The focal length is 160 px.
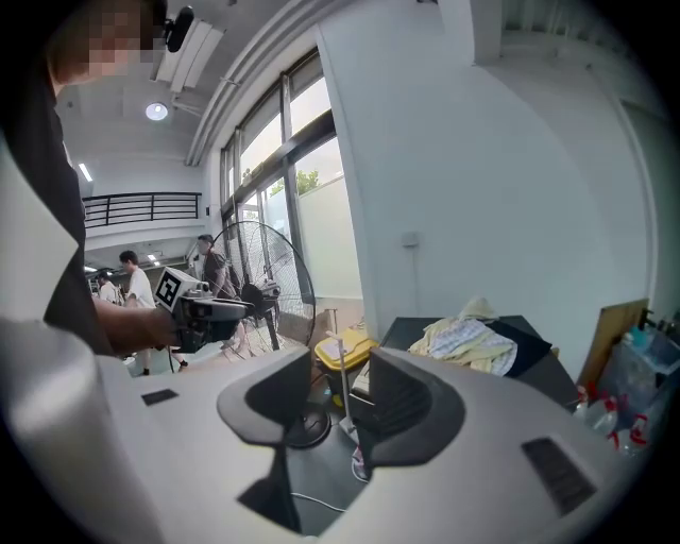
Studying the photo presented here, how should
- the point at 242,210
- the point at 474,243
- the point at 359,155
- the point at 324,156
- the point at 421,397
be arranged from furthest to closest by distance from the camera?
the point at 242,210 > the point at 324,156 > the point at 359,155 > the point at 474,243 > the point at 421,397

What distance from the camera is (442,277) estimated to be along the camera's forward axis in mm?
855

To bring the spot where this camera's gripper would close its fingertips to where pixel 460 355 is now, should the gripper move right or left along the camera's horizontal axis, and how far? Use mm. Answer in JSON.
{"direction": "right", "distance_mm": 344}

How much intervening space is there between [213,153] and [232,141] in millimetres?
663

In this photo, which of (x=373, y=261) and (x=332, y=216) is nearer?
(x=373, y=261)

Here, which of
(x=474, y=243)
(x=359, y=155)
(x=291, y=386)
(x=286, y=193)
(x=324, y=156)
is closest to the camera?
(x=291, y=386)

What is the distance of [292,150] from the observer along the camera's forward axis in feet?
5.416

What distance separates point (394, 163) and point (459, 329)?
1.006m

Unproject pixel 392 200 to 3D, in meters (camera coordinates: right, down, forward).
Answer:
(0.346, -0.447, 0.956)

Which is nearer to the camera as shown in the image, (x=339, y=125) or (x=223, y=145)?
(x=339, y=125)

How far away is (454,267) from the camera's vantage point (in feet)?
2.651

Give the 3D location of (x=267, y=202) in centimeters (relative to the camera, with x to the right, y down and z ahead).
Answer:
(-112.8, -105.7, 228.6)

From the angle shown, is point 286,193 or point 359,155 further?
point 286,193

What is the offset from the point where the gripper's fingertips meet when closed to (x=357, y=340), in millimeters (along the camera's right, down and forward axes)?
(146, 481, 1030)

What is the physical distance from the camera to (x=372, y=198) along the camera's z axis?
1.032 metres

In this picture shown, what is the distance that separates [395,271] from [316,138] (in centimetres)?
164.8

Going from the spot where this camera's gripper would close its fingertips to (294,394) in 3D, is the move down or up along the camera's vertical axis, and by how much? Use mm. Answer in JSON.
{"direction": "down", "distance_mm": 18}

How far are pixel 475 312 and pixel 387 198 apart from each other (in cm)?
82.5

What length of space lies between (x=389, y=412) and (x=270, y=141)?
10.115ft

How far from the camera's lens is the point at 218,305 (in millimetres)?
239

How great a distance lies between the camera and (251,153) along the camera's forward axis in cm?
238.9

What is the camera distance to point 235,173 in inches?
105.76

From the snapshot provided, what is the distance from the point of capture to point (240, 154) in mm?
2593

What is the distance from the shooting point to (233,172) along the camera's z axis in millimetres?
2724

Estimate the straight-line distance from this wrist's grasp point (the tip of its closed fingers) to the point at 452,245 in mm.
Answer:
970

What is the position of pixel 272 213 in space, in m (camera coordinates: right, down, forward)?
(-1.000, -0.853, 2.235)

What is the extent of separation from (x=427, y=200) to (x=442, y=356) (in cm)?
83.8
